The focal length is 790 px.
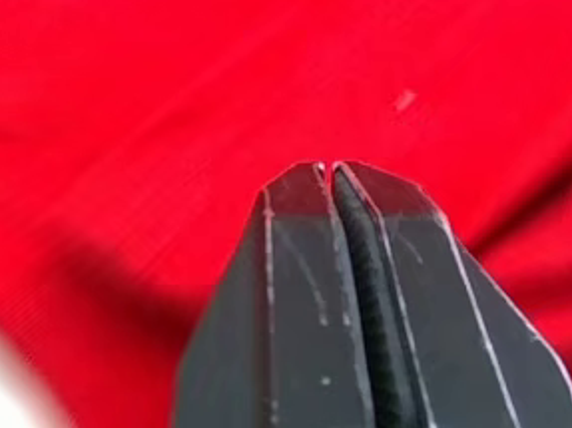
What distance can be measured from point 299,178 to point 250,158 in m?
0.033

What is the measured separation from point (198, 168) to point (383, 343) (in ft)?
0.196

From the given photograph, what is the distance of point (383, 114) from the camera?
125 mm

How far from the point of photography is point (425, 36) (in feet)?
0.446

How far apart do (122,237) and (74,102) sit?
0.099 ft

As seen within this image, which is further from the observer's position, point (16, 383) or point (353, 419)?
point (16, 383)

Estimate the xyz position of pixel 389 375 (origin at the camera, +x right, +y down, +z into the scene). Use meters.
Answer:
(0.008, 0.013, 0.065)

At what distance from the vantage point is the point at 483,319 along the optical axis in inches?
2.63

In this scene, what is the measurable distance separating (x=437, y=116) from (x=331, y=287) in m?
0.065

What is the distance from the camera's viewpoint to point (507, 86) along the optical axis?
0.421 ft

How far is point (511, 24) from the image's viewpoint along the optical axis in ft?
0.450

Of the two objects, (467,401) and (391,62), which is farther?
(391,62)

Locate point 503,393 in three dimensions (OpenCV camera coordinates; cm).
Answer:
(1.6, 1.3, 6.2)

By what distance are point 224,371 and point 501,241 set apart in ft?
0.206

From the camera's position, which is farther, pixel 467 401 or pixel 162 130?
pixel 162 130

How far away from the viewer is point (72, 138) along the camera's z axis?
0.415ft

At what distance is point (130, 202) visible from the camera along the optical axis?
0.385 feet

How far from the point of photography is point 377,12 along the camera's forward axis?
139 millimetres

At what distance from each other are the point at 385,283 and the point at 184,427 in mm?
21

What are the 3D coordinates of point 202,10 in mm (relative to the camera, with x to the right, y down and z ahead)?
(-16, -38, 142)

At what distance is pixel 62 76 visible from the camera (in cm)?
13.5
